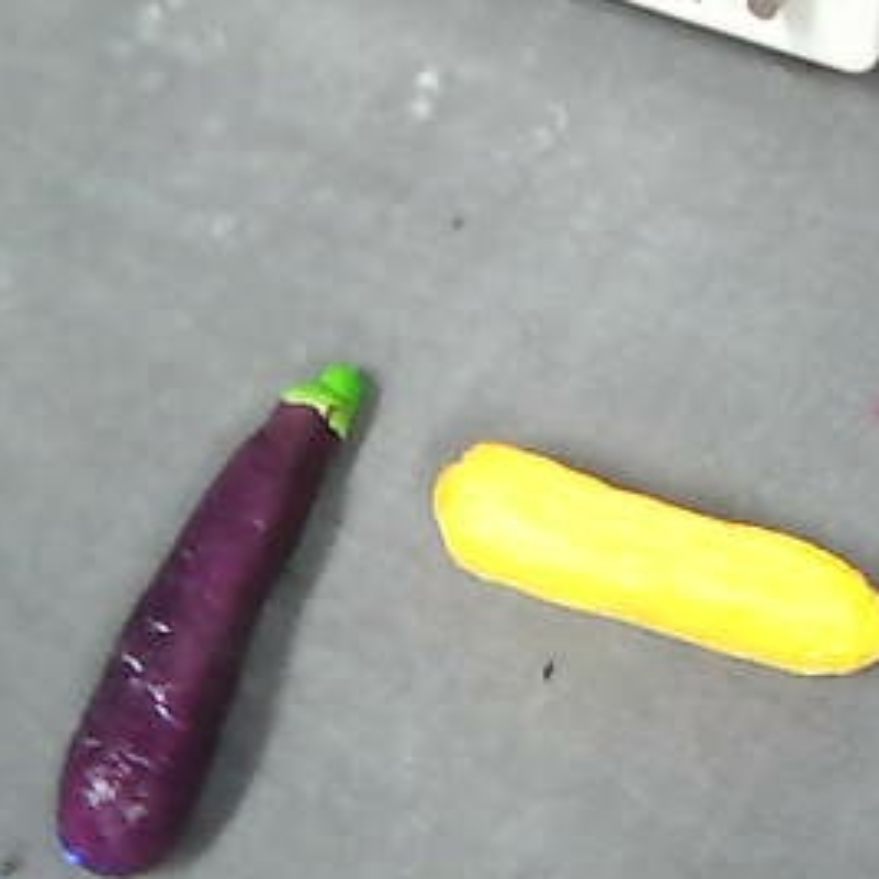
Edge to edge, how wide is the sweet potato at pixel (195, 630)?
3.2 centimeters
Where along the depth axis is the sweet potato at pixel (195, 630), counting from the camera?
41.9 centimeters
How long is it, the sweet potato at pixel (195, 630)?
15.5 centimeters
